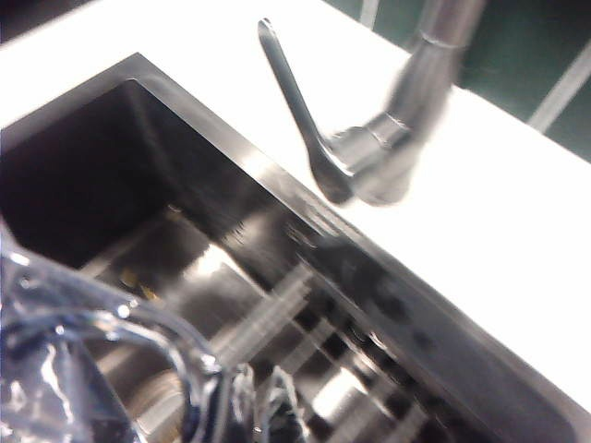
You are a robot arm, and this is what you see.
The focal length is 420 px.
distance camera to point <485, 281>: 11.9 inches
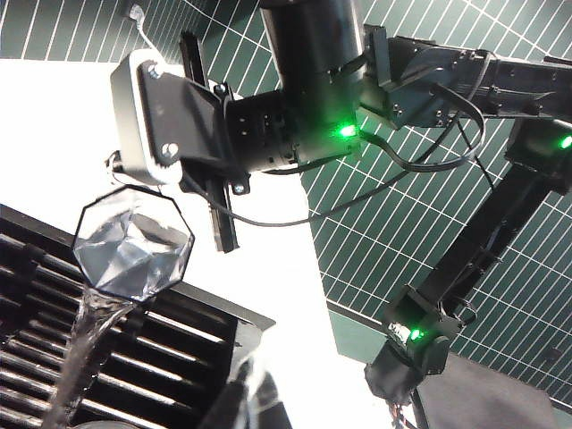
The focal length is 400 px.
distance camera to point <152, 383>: 15.5 inches
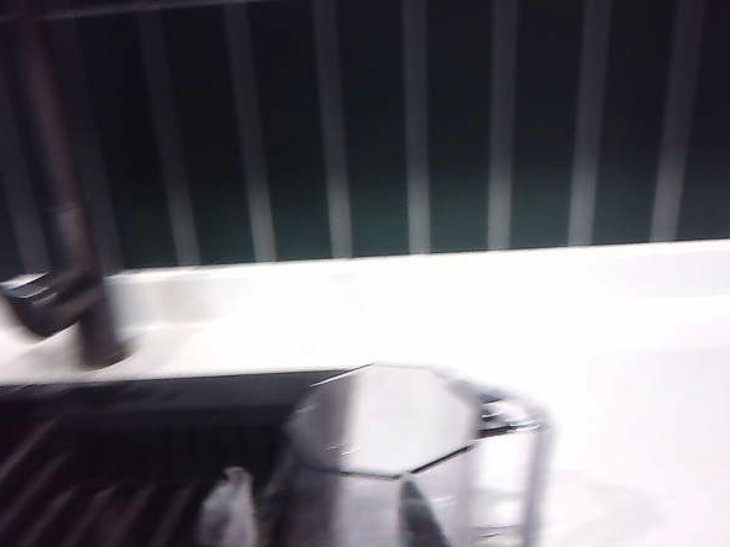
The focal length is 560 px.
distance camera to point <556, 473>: 13.1 inches
